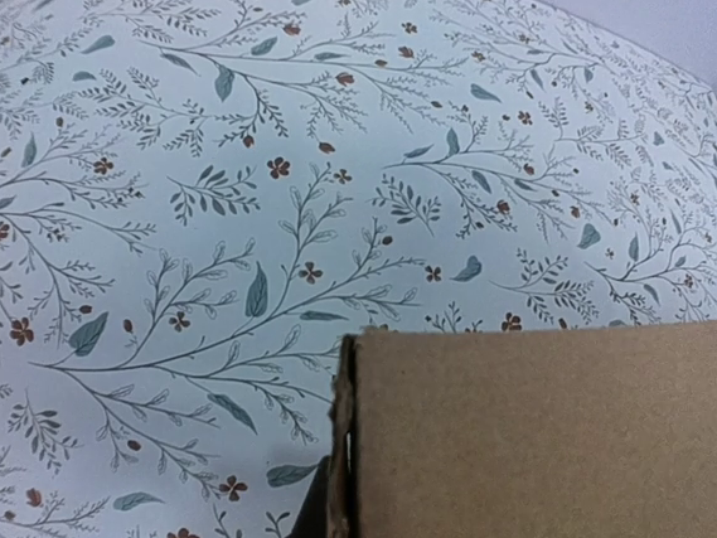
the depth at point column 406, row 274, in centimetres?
I'd say 28.5 centimetres.
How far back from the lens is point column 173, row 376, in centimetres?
Its depth is about 23.1 centimetres.
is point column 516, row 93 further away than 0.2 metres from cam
Yes.
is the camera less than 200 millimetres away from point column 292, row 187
No.
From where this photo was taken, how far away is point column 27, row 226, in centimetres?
23.4 centimetres or so.
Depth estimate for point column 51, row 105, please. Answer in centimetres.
Its depth is about 26.5 centimetres.
